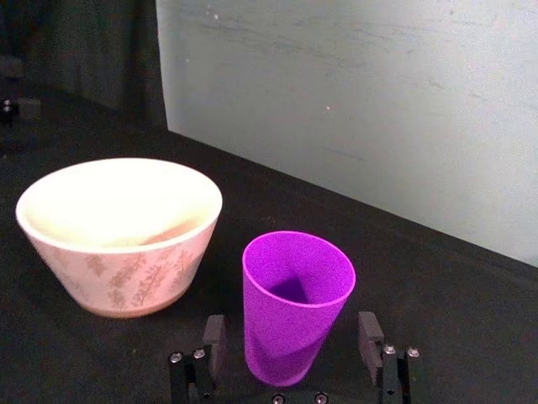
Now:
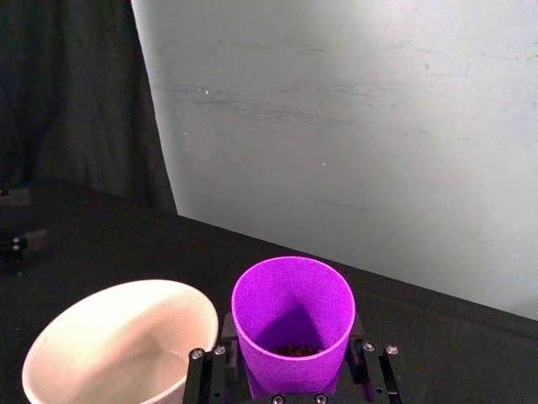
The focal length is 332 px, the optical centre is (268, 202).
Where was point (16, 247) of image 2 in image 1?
[7, 109]
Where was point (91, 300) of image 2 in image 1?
[89, 167]
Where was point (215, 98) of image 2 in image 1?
[224, 24]
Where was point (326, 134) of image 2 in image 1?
[335, 76]
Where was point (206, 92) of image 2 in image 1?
[215, 16]
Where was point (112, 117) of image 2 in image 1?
[110, 27]
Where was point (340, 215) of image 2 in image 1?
[335, 162]
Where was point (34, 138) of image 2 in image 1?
[22, 34]
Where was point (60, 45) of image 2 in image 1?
out of view
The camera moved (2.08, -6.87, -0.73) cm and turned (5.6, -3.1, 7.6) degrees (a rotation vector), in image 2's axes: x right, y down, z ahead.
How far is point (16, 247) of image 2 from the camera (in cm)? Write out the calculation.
Same point in image 1: (7, 109)
Lens distortion: small
Without the rotation = (7, 109) rotated by (-5.6, 3.1, -7.6) degrees = (32, 178)
Shift in y = 178 - 247 = -69 px
Pixels from centre = 178 - 202 = -24 px
Depth = (focal length × move down - pixels from centre × move ahead) / shift = (332 × (-6.87) - (-24) × (-0.73)) / (-69) = (-2280.84 - 17.52) / (-69) = -2298.36 / (-69) = 33.3 cm
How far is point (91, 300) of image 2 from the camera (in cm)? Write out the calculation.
Same point in image 1: (89, 167)
Lens distortion: small
Without the rotation = (89, 167) rotated by (-5.6, 3.1, -7.6) degrees = (111, 222)
Shift in y = 222 - 300 = -78 px
Pixels from centre = 222 - 202 = 20 px
Depth = (focal length × move down - pixels from centre × move ahead) / shift = (332 × (-6.87) - 20 × (-0.73)) / (-78) = (-2280.84 - (-14.6)) / (-78) = -2266.24 / (-78) = 29.1 cm
